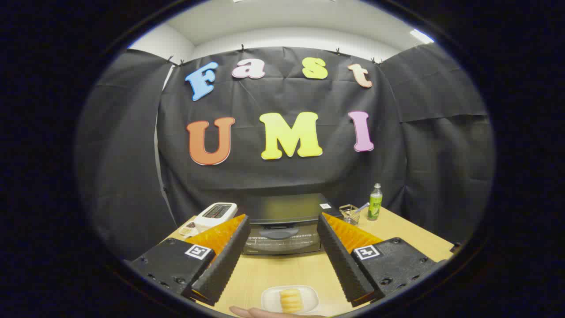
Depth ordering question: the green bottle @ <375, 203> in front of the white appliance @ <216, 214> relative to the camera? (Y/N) N.
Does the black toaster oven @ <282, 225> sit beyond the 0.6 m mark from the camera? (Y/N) N.
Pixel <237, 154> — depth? 74.6 cm.
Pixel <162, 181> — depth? 67.9 cm.
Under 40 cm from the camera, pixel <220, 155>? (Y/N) N.
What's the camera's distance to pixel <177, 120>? 69.9 cm.
